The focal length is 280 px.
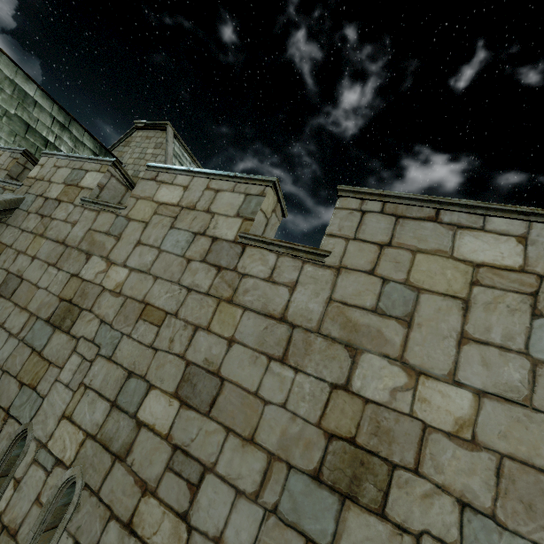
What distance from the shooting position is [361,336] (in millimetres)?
2545

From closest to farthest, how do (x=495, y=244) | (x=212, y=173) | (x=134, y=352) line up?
(x=495, y=244) → (x=134, y=352) → (x=212, y=173)

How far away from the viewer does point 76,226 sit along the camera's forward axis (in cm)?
455

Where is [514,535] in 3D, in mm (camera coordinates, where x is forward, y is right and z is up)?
(1805, 1522, -1656)

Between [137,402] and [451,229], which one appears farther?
[137,402]

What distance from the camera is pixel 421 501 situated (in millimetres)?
1998

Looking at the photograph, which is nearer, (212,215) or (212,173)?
(212,215)

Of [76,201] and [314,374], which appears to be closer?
[314,374]

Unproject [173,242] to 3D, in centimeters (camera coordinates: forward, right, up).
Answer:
(374, -131, 39)

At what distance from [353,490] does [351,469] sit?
13 centimetres

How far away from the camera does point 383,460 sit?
2.16 m

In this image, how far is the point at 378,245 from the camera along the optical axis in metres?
2.83

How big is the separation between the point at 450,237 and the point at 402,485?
6.82ft

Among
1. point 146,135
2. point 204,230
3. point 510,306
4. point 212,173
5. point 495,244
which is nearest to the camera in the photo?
point 510,306

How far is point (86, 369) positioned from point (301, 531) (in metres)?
2.82

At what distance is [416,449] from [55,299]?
15.2ft

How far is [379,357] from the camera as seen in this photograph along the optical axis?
2.44 metres

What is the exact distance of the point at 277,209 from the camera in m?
3.84

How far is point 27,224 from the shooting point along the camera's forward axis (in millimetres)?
5029

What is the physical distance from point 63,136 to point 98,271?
10805 mm

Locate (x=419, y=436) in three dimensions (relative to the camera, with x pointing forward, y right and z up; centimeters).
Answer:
(214, 110, -123)

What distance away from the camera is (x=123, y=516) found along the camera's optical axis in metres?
2.58

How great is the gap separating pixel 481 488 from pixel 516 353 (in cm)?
97
